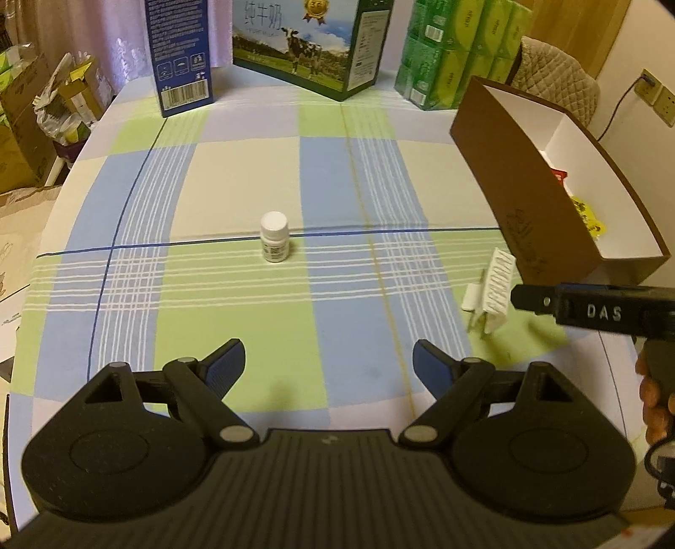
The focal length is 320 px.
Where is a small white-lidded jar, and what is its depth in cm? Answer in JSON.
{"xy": [275, 239], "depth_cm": 28.4}
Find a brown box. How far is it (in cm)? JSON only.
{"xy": [505, 130], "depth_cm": 33.6}
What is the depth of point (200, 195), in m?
0.344
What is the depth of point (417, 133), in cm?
46.6
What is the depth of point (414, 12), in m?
0.397
